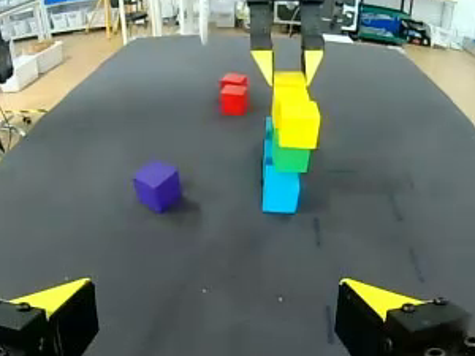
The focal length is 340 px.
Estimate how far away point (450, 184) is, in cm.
32.0
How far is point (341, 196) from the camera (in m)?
0.308
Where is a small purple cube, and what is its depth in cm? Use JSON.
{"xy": [157, 179], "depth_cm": 28.4}
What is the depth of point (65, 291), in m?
0.085
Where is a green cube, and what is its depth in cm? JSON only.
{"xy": [290, 159], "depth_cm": 27.1}
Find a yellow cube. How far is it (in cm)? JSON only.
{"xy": [298, 127], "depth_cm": 25.6}
